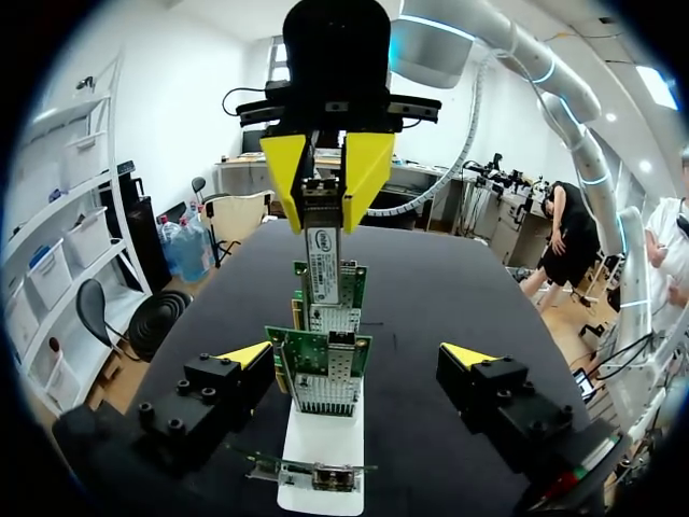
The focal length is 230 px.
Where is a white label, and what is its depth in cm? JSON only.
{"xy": [321, 237], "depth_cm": 8.5}
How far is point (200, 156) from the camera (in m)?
1.91
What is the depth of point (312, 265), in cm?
9.1
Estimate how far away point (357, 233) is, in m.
0.61
